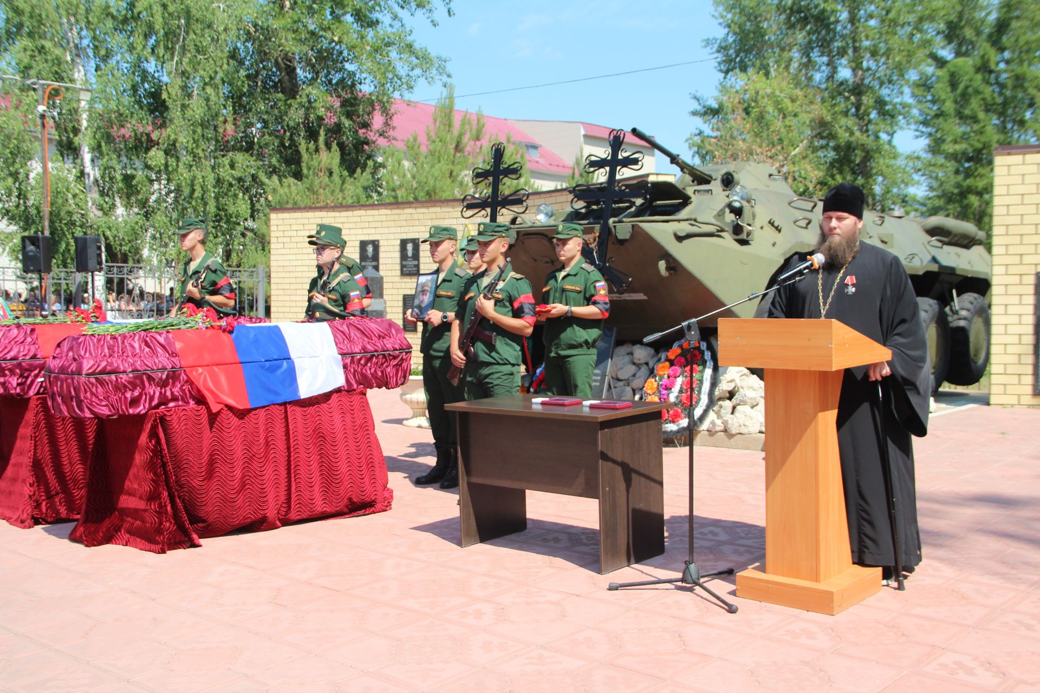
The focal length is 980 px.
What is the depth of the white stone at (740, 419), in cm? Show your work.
Opposite edges: (724, 420), (762, 420)
Actual span ≈ 36.4 cm
Span in the image = 762 − 724 = 38 px
Distance from the camera = focal length × actual span / span in the image = 980 × 36.4 / 38 = 938.7 cm
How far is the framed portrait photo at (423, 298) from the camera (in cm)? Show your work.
Opposite edges: (429, 273), (420, 319)
Actual span ≈ 37.0 cm
Span in the image = √((429 − 420)² + (319 − 273)²) = 47 px
Distance from the camera = focal length × actual span / span in the image = 980 × 37.0 / 47 = 771.5 cm
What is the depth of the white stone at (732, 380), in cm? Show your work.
Opposite edges: (745, 367), (716, 400)
Actual span ≈ 42.3 cm
Span in the image = √((745 − 716)² + (400 − 367)²) = 44 px
Distance from the camera = focal length × actual span / span in the image = 980 × 42.3 / 44 = 942.1 cm
